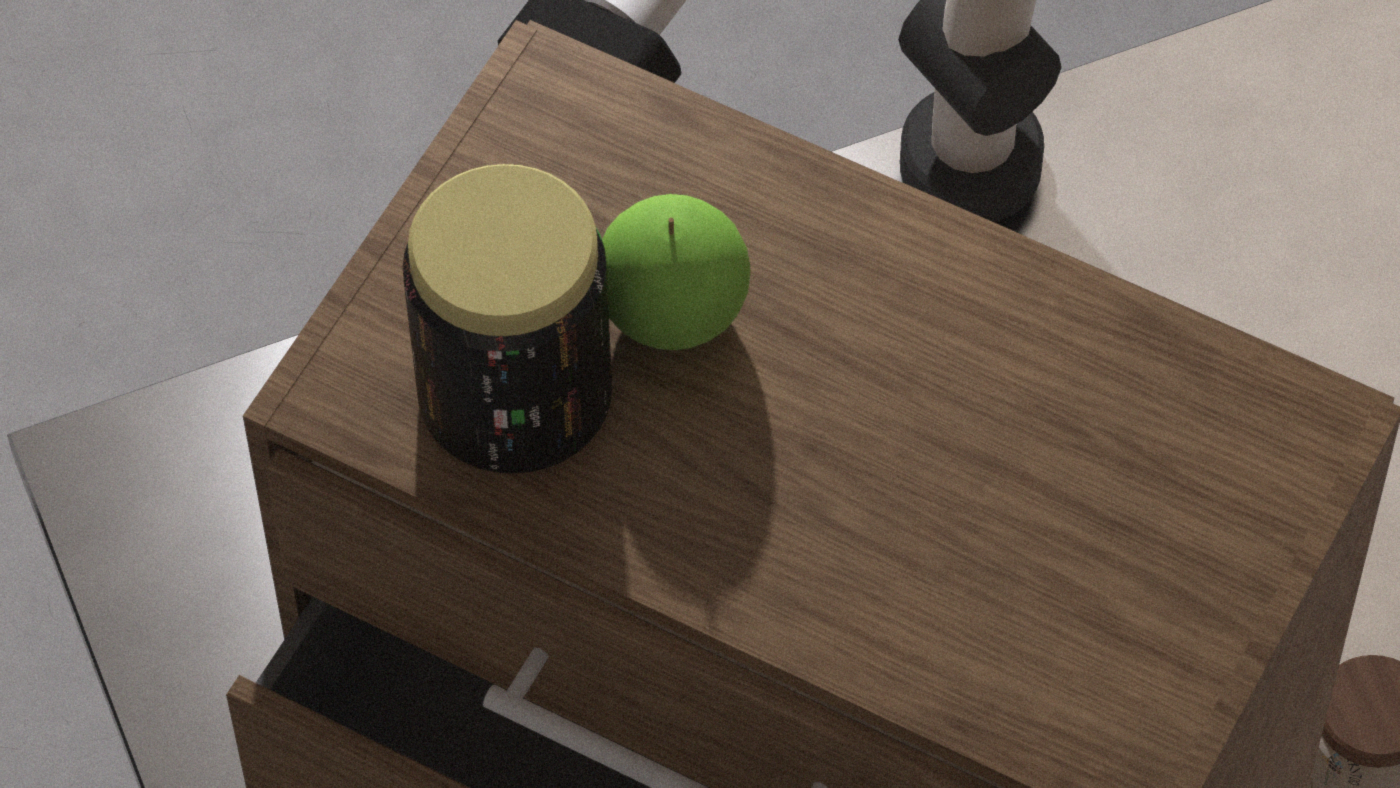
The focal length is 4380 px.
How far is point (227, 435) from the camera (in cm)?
271.6
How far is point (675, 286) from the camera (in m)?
1.946
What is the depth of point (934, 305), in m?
2.008
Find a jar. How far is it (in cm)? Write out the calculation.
Position in the image: (508, 318)
Edge pixels: (409, 329), (608, 307)
Size in pixels = √((608 - 409)² + (329 - 307)²) = 200 px
Physical size ≈ 8.7 cm
Distance = focal length · physical size / size in pixels = 4380 · 8.7 / 200 = 190.5 cm
